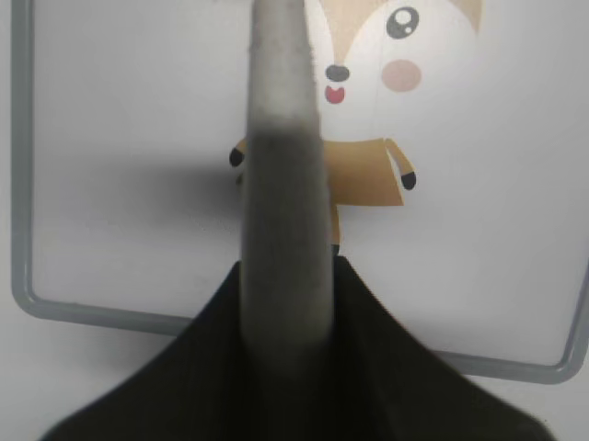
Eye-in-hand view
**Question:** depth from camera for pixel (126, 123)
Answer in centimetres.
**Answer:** It's roughly 16.5 centimetres from the lens.

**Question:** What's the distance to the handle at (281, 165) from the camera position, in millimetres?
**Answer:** Around 84 millimetres.

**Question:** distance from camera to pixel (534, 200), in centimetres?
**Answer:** It's 16.4 centimetres away.

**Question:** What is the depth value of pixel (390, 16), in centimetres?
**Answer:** The depth is 15.2 centimetres.

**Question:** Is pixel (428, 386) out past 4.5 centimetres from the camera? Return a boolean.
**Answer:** true

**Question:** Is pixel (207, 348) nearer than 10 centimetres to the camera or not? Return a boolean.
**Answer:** true

